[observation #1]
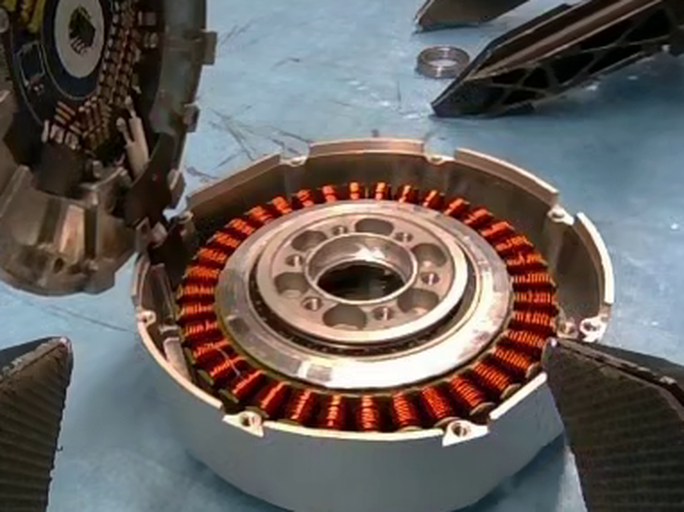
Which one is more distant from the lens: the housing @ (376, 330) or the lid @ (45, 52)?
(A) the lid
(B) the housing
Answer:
(B) the housing
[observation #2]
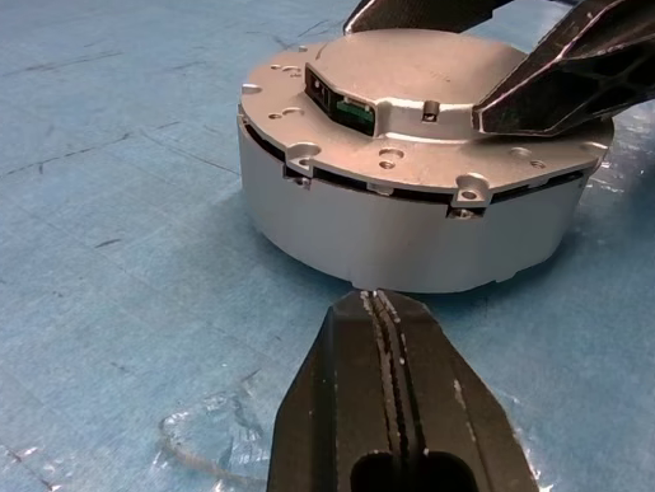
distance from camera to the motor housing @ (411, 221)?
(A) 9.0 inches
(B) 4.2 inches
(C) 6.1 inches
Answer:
(B) 4.2 inches
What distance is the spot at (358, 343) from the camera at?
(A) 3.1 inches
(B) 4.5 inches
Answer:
(A) 3.1 inches
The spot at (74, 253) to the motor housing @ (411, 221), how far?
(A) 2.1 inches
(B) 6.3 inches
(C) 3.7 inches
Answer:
(C) 3.7 inches
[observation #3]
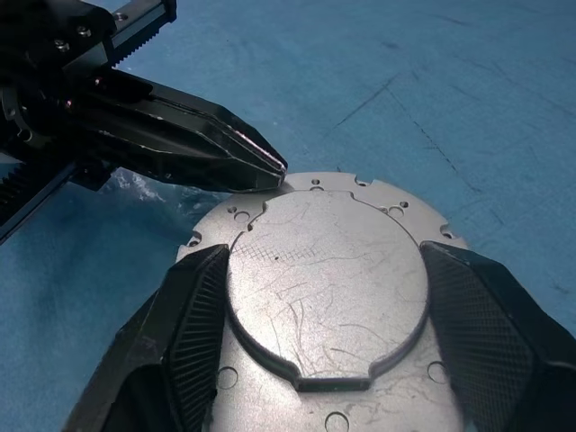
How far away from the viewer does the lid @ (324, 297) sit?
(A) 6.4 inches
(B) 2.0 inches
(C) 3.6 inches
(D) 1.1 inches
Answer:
(C) 3.6 inches
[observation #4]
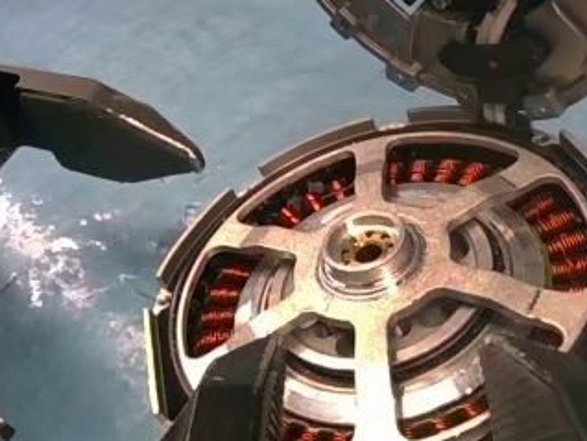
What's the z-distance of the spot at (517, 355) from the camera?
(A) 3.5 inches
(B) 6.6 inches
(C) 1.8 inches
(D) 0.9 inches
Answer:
(A) 3.5 inches
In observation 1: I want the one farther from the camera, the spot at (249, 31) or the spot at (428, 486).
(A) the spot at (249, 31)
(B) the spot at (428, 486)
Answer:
(A) the spot at (249, 31)
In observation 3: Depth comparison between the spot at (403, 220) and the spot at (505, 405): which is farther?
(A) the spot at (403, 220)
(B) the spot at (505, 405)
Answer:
(A) the spot at (403, 220)
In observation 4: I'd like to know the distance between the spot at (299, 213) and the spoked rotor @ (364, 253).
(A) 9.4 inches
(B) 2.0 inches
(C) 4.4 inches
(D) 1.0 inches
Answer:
(D) 1.0 inches
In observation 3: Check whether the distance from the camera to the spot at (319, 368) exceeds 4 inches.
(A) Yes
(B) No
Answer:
(B) No
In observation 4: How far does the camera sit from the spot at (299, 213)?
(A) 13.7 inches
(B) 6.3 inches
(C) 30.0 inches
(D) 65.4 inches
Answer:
(B) 6.3 inches
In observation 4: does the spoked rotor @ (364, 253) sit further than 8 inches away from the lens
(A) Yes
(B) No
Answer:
(B) No
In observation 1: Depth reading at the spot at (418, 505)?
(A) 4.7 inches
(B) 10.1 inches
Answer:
(A) 4.7 inches
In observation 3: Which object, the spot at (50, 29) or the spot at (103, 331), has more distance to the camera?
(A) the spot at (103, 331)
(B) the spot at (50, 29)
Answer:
(A) the spot at (103, 331)
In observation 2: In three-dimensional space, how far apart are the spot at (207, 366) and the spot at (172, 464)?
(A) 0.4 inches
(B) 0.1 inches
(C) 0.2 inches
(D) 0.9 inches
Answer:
(D) 0.9 inches
